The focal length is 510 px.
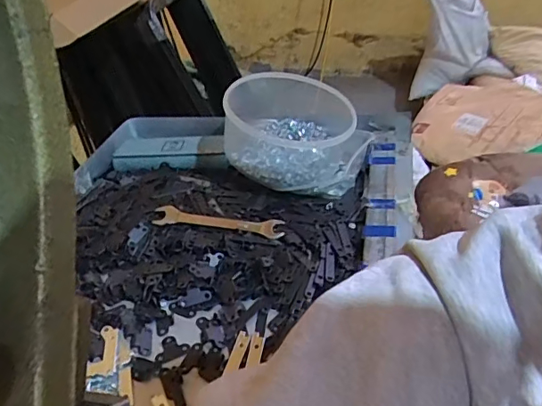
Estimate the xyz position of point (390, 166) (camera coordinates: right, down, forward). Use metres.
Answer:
(0.135, -0.041, 0.579)

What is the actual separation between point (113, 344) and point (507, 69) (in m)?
2.026

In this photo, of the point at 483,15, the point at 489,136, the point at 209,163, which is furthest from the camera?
the point at 483,15

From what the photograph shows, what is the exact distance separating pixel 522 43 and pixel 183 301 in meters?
2.029

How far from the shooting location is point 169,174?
638 millimetres

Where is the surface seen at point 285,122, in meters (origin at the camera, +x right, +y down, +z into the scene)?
(0.019, -0.103, 0.650)

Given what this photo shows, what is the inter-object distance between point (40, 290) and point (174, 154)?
518mm

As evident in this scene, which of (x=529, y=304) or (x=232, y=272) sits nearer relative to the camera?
(x=529, y=304)

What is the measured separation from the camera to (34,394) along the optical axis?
0.143m

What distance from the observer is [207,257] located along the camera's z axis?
1.655 feet

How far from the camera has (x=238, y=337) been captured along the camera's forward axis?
42.2 cm

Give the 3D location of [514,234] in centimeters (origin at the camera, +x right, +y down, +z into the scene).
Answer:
(13.6, 1.8, 28.6)

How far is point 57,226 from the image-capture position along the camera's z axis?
14.7cm

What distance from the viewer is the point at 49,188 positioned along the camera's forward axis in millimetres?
145

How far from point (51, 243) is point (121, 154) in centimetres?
54.1

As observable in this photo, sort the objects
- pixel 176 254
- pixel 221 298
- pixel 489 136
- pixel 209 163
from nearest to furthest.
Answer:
pixel 221 298 → pixel 176 254 → pixel 209 163 → pixel 489 136

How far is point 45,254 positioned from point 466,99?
2.084 metres

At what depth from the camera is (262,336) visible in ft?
1.389

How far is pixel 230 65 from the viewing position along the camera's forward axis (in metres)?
1.844

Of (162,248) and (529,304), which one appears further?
(162,248)

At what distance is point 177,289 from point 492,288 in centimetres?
28.4

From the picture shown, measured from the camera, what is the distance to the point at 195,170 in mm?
641

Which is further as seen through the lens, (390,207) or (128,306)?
(390,207)
